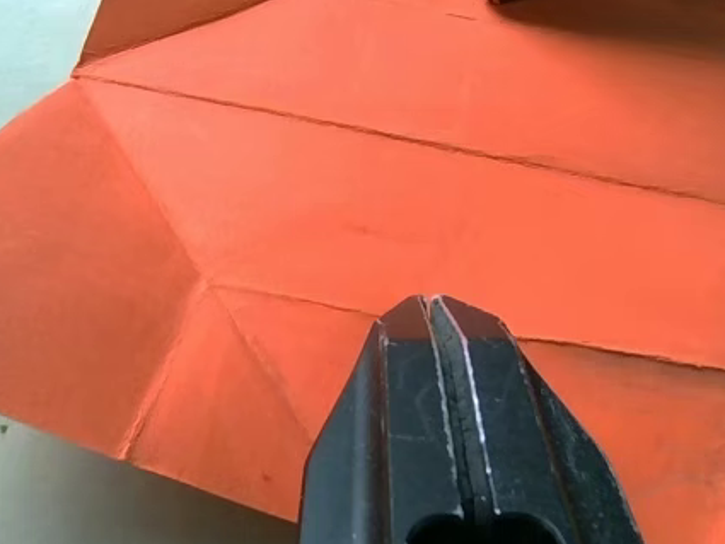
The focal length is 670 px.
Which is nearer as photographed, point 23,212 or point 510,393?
point 510,393

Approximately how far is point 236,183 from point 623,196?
71mm

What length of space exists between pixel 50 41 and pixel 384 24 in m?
0.066

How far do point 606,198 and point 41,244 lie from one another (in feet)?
0.315

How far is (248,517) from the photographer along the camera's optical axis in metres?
0.087

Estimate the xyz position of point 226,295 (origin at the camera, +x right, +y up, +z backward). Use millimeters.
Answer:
(-20, -4, -102)

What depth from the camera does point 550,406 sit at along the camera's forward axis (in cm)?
6.8

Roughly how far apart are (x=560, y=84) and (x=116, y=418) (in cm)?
10.8

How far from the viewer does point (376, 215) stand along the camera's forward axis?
11.3cm

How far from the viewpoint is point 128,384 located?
9.1 cm

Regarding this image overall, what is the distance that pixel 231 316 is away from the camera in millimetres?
99

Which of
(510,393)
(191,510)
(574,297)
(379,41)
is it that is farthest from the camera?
(379,41)

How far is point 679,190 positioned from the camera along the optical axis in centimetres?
12.8

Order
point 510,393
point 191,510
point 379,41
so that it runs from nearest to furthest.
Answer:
point 510,393, point 191,510, point 379,41

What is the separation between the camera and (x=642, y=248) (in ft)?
0.384

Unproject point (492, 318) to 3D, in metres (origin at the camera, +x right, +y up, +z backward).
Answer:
(0.016, -0.006, -0.083)

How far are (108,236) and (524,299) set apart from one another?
0.066 meters

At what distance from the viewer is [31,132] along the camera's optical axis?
0.374ft

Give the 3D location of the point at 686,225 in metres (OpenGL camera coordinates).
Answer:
(0.060, 0.009, -0.122)

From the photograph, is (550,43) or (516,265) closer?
(516,265)

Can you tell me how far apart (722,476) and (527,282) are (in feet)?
0.129

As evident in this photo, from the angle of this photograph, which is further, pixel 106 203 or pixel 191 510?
pixel 106 203

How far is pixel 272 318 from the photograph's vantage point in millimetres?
100
